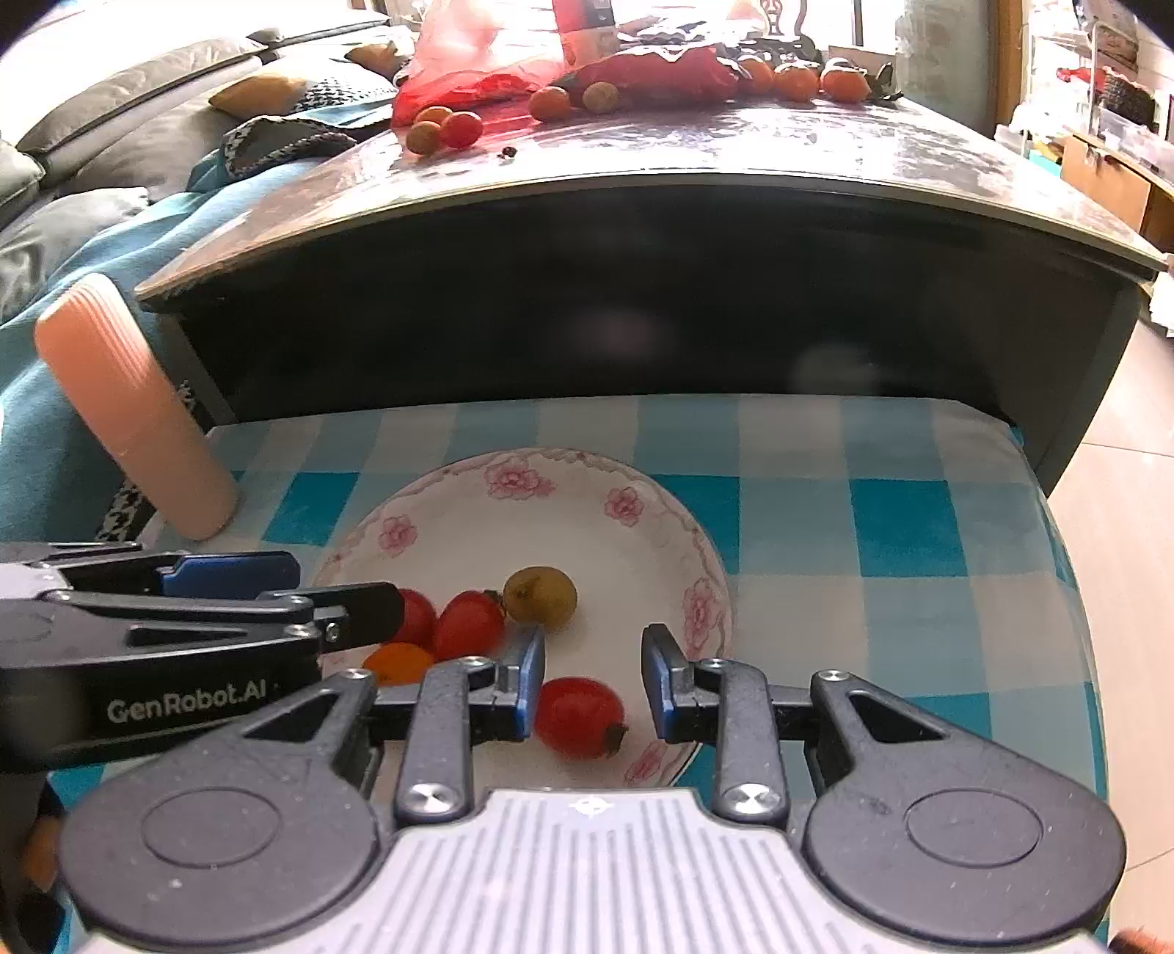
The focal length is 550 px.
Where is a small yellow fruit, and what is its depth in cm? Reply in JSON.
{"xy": [540, 594], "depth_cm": 21.2}
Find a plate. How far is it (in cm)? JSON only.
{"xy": [483, 518], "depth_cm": 26.0}
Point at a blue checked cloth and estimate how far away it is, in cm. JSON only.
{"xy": [886, 538], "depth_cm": 22.9}
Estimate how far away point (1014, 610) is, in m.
0.191
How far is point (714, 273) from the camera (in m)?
0.233
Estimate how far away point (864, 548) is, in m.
0.229
